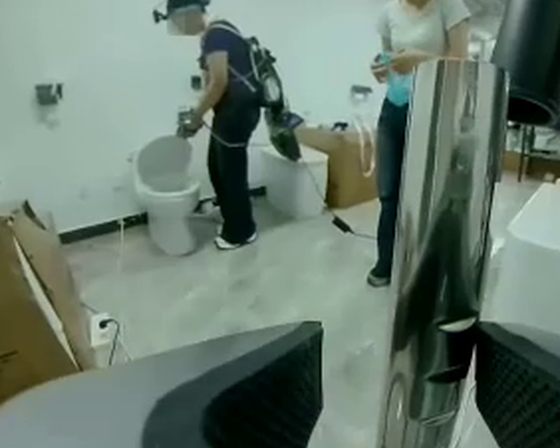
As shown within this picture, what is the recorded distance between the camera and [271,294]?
1.533m

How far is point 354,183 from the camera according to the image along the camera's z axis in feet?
7.924

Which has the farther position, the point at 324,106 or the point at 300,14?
the point at 324,106

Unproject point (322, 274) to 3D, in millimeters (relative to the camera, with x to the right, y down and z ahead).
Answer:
(220, 275, 1642)

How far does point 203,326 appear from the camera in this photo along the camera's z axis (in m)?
1.378

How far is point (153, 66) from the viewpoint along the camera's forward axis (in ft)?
6.910

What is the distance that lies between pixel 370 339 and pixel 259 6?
2.622m

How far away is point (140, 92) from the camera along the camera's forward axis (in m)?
2.123

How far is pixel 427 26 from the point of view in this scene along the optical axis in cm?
84.5

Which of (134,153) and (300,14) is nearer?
(134,153)

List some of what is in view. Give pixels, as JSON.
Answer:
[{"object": "wand", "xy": [427, 272]}]

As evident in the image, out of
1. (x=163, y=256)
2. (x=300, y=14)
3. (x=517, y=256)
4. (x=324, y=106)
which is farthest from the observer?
(x=324, y=106)

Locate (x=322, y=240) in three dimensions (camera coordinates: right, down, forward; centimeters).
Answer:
(27.1, 11.3, 199.2)

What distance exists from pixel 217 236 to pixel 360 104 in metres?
2.149

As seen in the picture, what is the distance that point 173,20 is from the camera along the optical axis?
1.511 meters

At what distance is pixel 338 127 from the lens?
2.502m

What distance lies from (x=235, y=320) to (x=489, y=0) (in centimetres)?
508.0

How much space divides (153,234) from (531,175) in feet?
13.282
